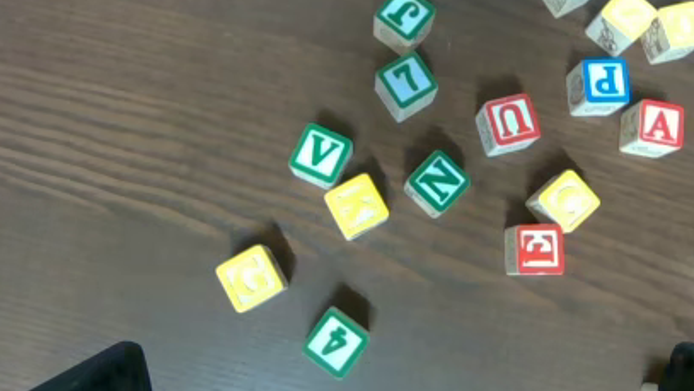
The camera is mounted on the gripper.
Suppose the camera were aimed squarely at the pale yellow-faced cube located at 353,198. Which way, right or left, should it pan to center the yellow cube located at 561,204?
right
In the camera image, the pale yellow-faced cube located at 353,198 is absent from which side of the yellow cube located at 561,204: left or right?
right
